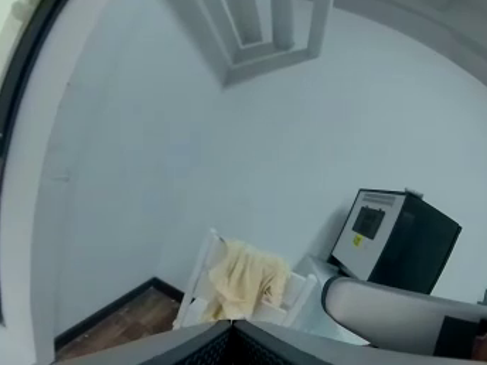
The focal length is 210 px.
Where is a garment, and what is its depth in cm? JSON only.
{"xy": [249, 276], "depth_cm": 58.0}
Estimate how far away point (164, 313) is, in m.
1.40
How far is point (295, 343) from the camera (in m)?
0.08
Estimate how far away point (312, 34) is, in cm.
101.7
